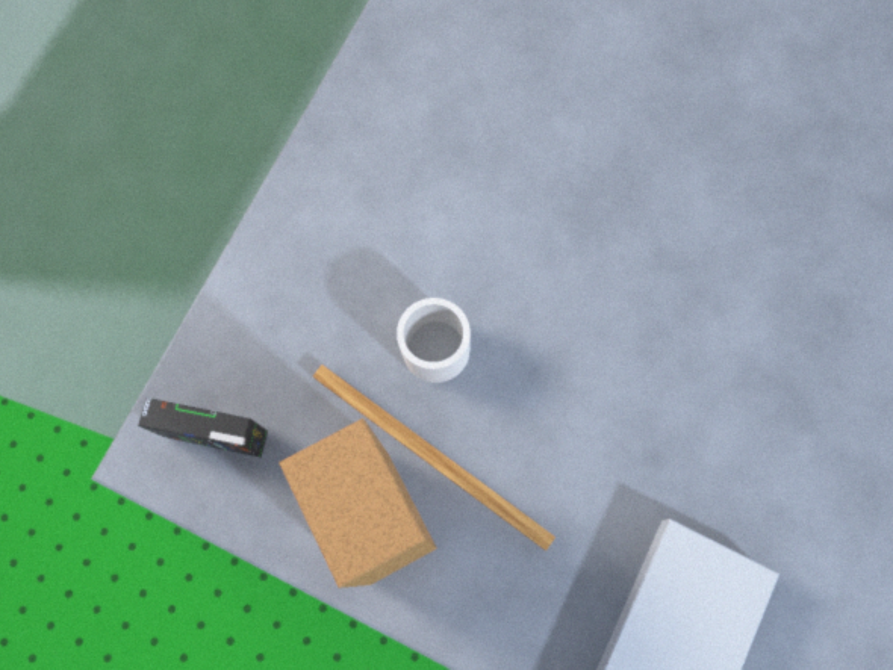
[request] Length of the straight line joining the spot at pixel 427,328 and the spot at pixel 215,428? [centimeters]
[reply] Approximately 14.3 centimeters.
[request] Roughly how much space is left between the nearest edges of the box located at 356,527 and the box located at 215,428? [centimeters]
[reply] Approximately 4.3 centimeters.
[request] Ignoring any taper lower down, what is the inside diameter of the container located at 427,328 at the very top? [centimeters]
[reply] Approximately 3.5 centimeters.
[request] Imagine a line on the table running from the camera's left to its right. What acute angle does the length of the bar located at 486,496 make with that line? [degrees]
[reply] Approximately 36 degrees.
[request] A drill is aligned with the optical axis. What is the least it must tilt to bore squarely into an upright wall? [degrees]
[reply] Approximately 75 degrees.
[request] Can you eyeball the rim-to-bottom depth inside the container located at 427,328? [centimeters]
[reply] Approximately 3.8 centimeters.
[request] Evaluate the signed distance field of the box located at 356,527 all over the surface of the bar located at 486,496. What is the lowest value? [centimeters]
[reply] Approximately 0.9 centimeters.
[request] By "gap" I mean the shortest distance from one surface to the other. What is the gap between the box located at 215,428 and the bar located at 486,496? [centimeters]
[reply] Approximately 4.2 centimeters.
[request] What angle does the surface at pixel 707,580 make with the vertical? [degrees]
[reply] Approximately 90 degrees.
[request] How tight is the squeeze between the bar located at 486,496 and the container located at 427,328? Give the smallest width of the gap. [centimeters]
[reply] Approximately 2.9 centimeters.
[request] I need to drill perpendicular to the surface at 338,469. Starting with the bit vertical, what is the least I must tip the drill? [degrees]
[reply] Approximately 0 degrees.
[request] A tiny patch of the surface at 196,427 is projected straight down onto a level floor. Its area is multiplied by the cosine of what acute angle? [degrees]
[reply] Approximately 1 degree.
